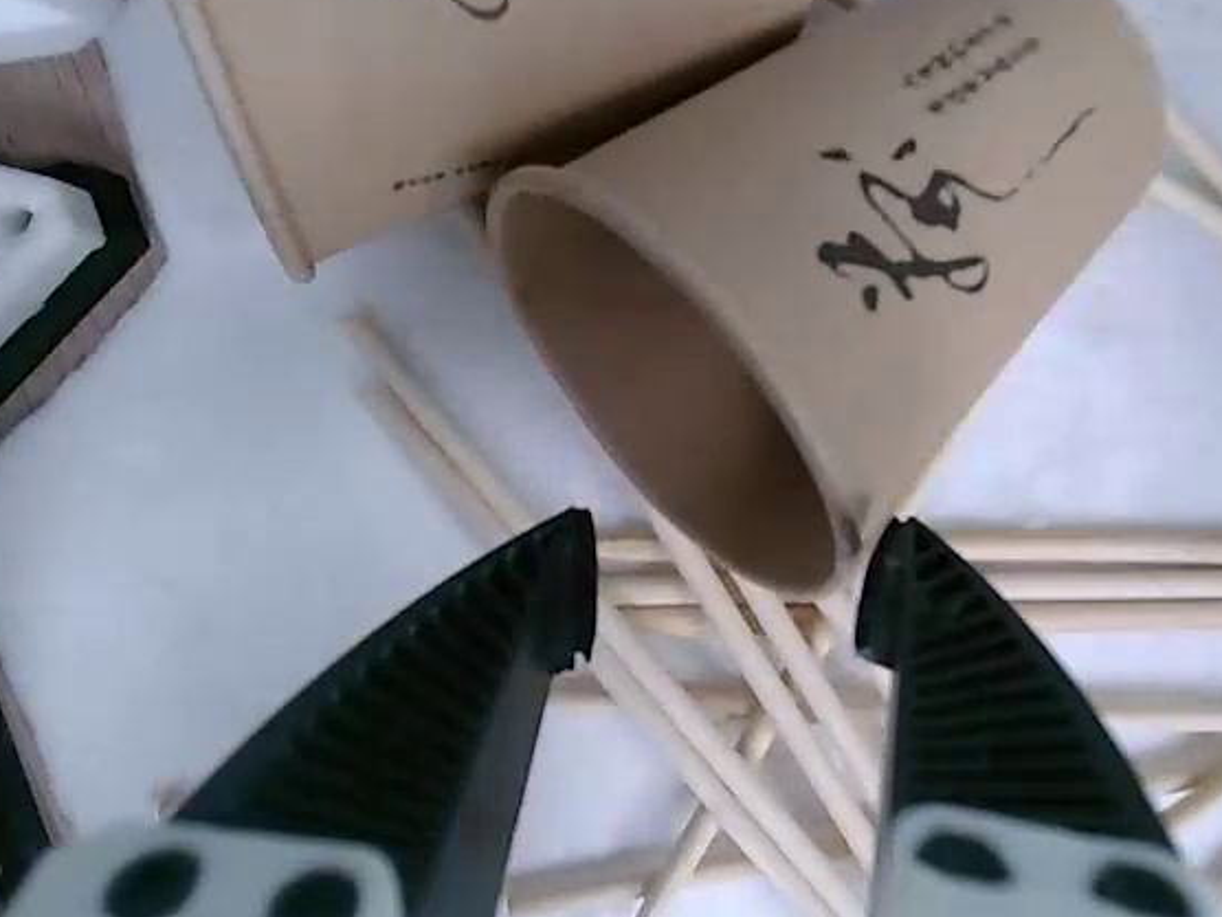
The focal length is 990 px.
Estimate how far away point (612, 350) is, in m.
0.18
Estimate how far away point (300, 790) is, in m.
0.09
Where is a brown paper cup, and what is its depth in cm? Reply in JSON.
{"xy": [774, 291], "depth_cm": 11.8}
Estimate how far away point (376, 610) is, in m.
0.18
